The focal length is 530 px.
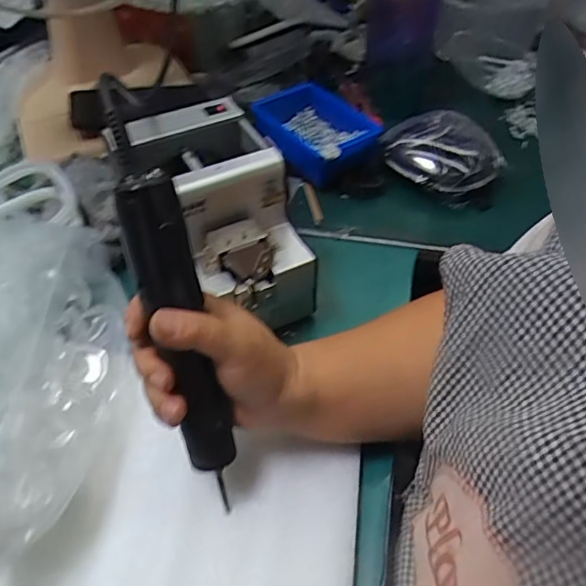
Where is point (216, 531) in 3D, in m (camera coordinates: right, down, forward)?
(-0.055, 0.172, 0.384)

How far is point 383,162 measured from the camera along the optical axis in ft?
2.15

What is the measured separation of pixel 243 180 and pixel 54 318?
0.679 feet

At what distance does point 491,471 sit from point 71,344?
355 millimetres

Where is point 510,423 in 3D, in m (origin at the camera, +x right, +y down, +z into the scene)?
(0.105, 0.063, 0.257)

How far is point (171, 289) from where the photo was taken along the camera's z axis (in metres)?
0.32

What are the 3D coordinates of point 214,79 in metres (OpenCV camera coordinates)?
(-0.116, -0.315, 0.785)

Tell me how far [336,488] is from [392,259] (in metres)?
0.27

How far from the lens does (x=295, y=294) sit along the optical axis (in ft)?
1.57

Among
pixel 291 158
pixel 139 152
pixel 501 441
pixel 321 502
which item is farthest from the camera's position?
pixel 291 158

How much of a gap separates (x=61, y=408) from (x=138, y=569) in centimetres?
13.5

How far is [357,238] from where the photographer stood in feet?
1.98

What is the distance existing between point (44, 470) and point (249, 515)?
15.1cm

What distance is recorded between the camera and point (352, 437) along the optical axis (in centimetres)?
39.8

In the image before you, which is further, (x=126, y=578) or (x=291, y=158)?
(x=291, y=158)

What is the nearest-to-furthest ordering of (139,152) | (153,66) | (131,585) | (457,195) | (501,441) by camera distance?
1. (501,441)
2. (131,585)
3. (139,152)
4. (457,195)
5. (153,66)

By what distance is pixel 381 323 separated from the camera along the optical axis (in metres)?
0.43

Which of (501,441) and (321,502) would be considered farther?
(321,502)

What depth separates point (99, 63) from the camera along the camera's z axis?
877 mm

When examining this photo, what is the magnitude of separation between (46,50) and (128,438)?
653 mm

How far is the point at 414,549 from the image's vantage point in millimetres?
322

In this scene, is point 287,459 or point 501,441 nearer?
point 501,441

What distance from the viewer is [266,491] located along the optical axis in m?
0.40
